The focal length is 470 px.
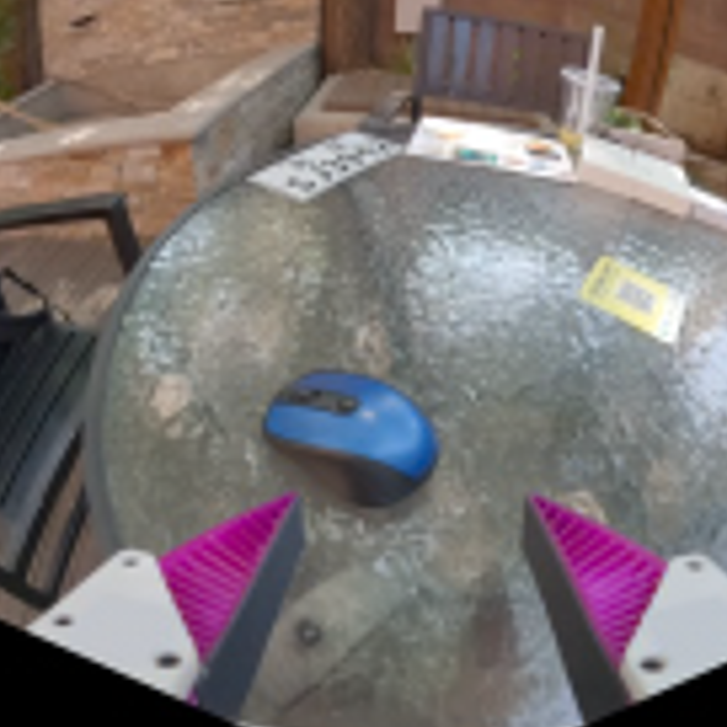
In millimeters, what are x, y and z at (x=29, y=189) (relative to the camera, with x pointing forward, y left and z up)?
(1573, 1537, 728)

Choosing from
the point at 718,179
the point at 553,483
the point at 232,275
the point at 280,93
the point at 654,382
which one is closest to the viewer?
the point at 553,483

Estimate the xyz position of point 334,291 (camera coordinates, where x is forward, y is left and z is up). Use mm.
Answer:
(341, 22, 53)

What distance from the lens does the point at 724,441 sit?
24.2 cm

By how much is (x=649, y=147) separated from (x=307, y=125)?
1522 millimetres

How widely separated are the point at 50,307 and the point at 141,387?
0.686 m

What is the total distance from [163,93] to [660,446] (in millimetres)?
3799

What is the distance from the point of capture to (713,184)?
234.3 cm

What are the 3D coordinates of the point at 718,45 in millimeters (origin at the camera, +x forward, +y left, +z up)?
(2096, -2656, 2407)

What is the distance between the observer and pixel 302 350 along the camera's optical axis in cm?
30.2

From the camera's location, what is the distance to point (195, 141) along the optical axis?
1413 mm

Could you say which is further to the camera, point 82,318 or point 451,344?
point 82,318

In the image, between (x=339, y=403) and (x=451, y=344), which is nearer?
(x=339, y=403)

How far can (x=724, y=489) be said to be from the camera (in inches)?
8.58

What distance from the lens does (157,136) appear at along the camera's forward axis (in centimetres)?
138.6

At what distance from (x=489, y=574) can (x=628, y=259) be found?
0.324 meters

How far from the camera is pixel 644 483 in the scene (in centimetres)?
22.9

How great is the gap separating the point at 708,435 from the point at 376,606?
236 mm

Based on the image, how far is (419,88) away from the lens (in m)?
1.077

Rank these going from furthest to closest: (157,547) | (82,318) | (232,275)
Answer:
1. (82,318)
2. (232,275)
3. (157,547)

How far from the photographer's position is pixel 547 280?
0.354 m

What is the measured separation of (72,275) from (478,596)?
76.26 inches
